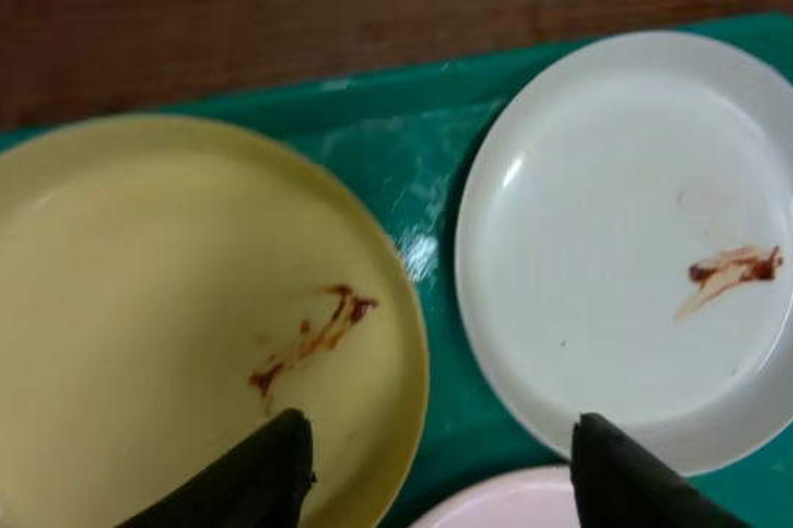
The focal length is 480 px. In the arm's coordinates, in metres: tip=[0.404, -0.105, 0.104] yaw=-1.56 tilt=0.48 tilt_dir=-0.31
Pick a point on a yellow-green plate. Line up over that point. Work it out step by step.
Yellow-green plate: pixel (174, 247)
Going straight down, the gripper lands at: (399, 347)
Gap right in the image ≈ -0.088 m
Gap up in the image ≈ 0.039 m
Image right, in the arm's axes = (cos(yaw), sin(yaw)) = (cos(-1.56), sin(-1.56)) = (0.011, -1.000)
Image up, in the arm's axes = (-sin(yaw), cos(yaw)) = (1.000, 0.011)
Move = gap right × image right + gap up × image up = -0.088 × (0.011, -1.000) + 0.039 × (1.000, 0.011) = (0.038, 0.088) m
Target = tip + move = (0.404, -0.105) + (0.038, 0.088) = (0.442, -0.017) m
Distance to move = √(0.038² + 0.088²) = 0.096 m
Lined up to begin with (within 0.02 m)? 0.096 ≥ 0.02, so no
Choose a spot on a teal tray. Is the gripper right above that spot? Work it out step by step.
Teal tray: pixel (389, 125)
Going straight down, the gripper lands at: (399, 347)
Gap right in the image ≈ -0.005 m
Gap up in the image ≈ 0.092 m
Image right, in the arm's axes = (cos(yaw), sin(yaw)) = (cos(-1.56), sin(-1.56)) = (0.011, -1.000)
Image up, in the arm's axes = (-sin(yaw), cos(yaw)) = (1.000, 0.011)
Move = gap right × image right + gap up × image up = -0.005 × (0.011, -1.000) + 0.092 × (1.000, 0.011) = (0.092, 0.006) m
Target = tip + move = (0.404, -0.105) + (0.092, 0.006) = (0.496, -0.099) m
Distance to move = √(0.092² + 0.006²) = 0.092 m
Lined up (within 0.02 m)? 0.092 ≥ 0.02, so no
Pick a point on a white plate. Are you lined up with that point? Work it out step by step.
White plate: pixel (657, 162)
Going straight down, the gripper lands at: (399, 347)
Gap right in the image ≈ 0.116 m
Gap up in the image ≈ 0.082 m
Image right, in the arm's axes = (cos(yaw), sin(yaw)) = (cos(-1.56), sin(-1.56)) = (0.011, -1.000)
Image up, in the arm's axes = (-sin(yaw), cos(yaw)) = (1.000, 0.011)
Move = gap right × image right + gap up × image up = 0.116 × (0.011, -1.000) + 0.082 × (1.000, 0.011) = (0.083, -0.115) m
Target = tip + move = (0.404, -0.105) + (0.083, -0.115) = (0.487, -0.220) m
Distance to move = √(0.083² + (-0.115)²) = 0.142 m
Lined up (within 0.02 m)? 0.142 ≥ 0.02, so no
